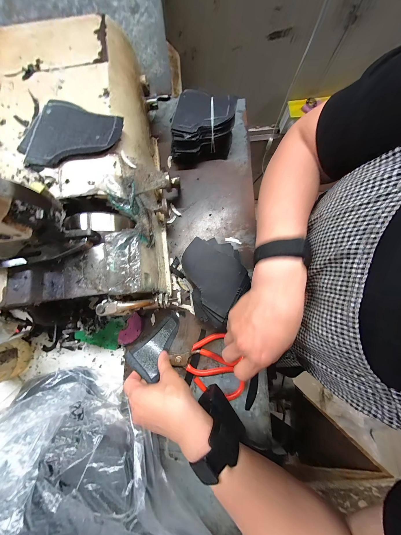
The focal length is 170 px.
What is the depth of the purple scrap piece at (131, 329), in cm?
31.6
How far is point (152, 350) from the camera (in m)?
0.296
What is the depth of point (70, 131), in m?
0.223
